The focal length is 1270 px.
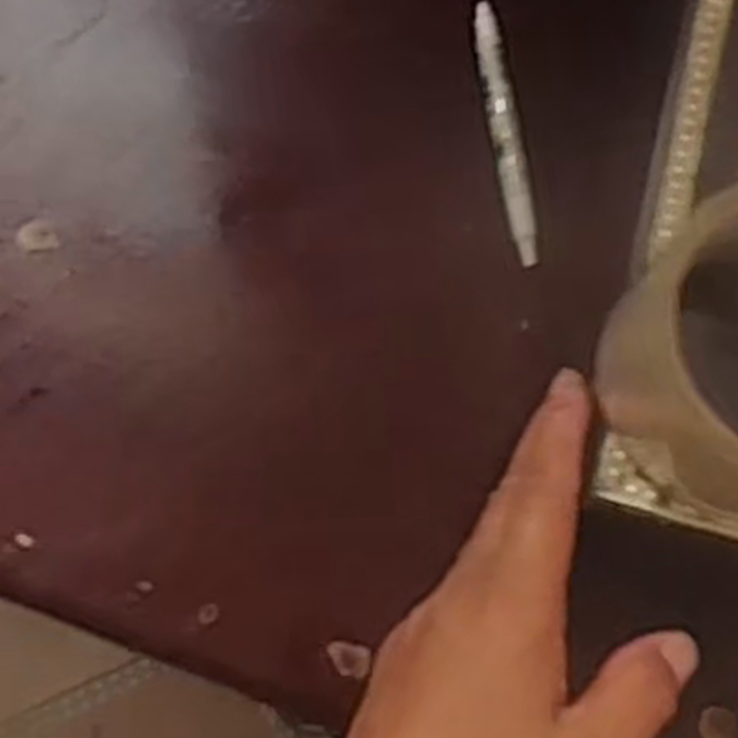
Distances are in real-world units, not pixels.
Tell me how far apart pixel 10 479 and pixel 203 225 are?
13.0 cm

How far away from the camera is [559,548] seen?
0.379 m

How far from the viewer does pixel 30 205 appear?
53.0 centimetres

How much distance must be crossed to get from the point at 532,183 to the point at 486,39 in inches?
2.78

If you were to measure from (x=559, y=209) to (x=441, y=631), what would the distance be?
22.1cm

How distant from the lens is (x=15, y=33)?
551 mm

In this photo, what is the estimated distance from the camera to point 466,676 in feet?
1.172

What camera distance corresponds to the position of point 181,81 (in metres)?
0.552

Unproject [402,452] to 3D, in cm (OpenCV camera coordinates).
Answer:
(1.3, 3.3, 52.0)

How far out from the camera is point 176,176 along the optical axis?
53.9 centimetres

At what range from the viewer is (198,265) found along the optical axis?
20.83 inches

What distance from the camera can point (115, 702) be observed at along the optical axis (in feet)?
4.206

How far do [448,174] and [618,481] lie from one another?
19.4cm

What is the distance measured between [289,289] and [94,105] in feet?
0.395

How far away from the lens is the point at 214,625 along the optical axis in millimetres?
499

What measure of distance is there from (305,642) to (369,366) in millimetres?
112

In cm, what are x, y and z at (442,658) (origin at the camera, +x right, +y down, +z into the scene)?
(2.1, 8.1, 36.5)

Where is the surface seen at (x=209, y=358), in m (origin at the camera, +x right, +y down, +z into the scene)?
(-0.066, -0.005, 0.521)
